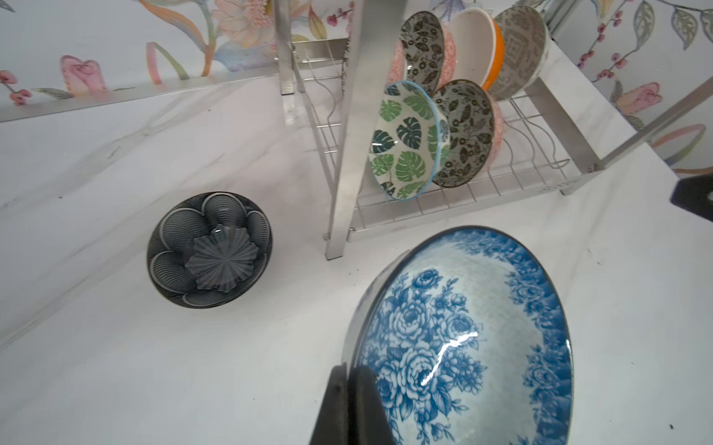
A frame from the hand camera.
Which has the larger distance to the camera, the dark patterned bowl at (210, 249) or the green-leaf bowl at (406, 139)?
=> the green-leaf bowl
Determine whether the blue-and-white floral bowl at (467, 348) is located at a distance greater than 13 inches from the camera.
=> no
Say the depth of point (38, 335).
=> 10.5 inches
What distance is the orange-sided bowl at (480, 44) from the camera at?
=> 14.6 inches
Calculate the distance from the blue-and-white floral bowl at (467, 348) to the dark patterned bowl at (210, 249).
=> 10.7 inches
